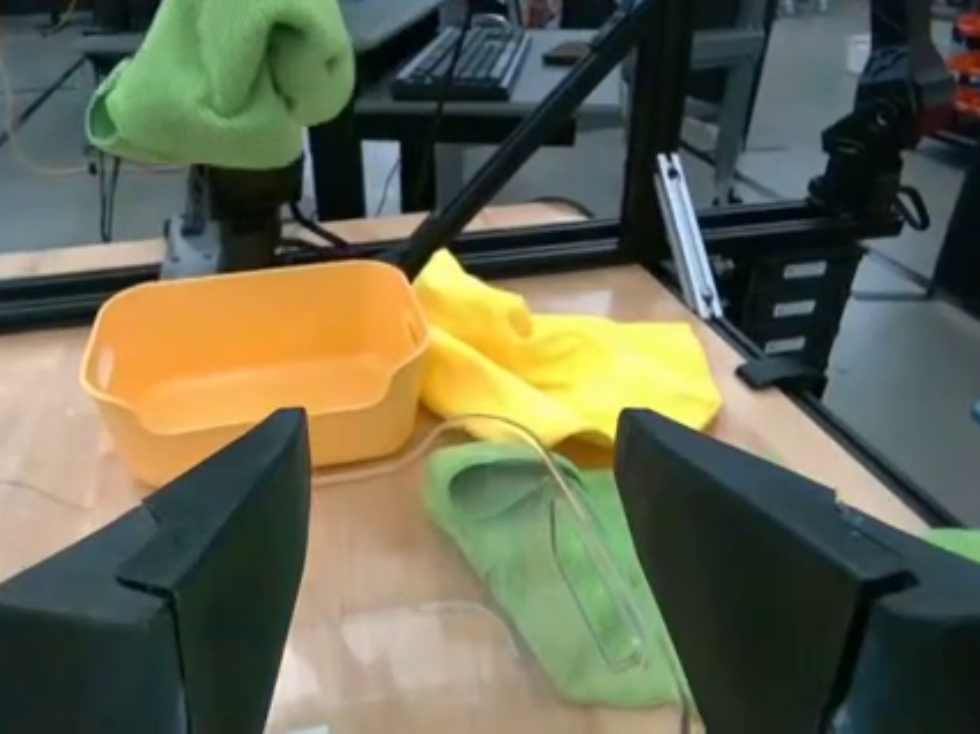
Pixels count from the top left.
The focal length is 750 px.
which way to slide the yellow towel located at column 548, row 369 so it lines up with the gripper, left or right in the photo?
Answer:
Left
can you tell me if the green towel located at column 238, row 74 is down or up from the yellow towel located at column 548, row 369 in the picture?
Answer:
Up
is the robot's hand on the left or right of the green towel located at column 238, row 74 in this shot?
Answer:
Right
